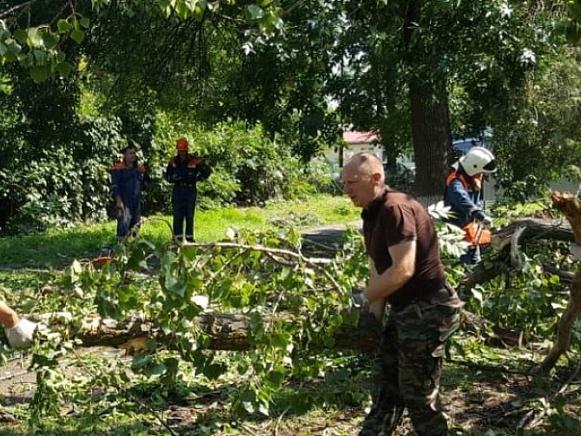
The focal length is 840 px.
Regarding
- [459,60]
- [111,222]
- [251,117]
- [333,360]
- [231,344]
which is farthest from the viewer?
[111,222]

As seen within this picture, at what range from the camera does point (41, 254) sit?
1277 centimetres

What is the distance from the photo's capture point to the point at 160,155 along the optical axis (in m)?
19.4

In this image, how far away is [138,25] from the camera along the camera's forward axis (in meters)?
11.2

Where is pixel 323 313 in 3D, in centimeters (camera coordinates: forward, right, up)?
(421, 16, -47)

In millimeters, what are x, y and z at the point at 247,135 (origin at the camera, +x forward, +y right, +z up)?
(22030, -1142, 2144)

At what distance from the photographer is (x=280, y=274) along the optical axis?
4131 mm

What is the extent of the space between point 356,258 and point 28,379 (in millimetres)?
2466

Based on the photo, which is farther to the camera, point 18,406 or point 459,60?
point 459,60

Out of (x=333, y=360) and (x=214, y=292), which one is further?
(x=333, y=360)

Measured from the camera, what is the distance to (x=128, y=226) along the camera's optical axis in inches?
498

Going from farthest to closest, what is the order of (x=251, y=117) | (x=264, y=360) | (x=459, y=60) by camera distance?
1. (x=251, y=117)
2. (x=459, y=60)
3. (x=264, y=360)

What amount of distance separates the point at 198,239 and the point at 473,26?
609 cm

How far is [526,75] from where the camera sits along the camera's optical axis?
11.5 meters

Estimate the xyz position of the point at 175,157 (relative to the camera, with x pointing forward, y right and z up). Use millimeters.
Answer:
(12923, -1770, 931)

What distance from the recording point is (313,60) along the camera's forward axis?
10631mm

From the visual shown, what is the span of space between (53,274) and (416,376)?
1.80m

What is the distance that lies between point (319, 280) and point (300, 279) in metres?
0.35

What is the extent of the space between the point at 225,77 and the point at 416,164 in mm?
3084

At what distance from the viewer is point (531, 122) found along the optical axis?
12.9 metres

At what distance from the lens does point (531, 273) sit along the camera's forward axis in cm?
570

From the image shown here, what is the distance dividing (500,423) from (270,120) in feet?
24.9

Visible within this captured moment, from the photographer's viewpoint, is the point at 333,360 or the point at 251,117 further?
the point at 251,117
